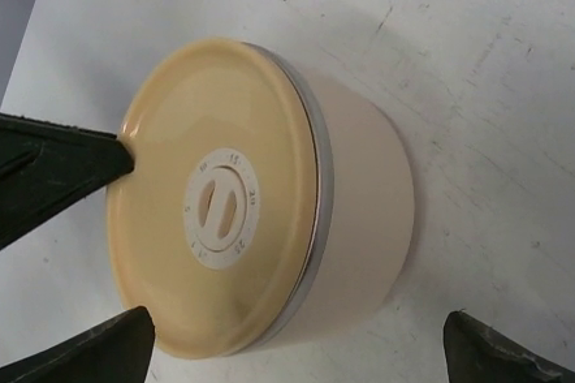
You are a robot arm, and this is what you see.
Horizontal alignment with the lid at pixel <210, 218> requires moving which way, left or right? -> The answer is left.
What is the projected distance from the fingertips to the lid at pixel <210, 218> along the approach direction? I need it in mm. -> 46 mm from the fingertips.
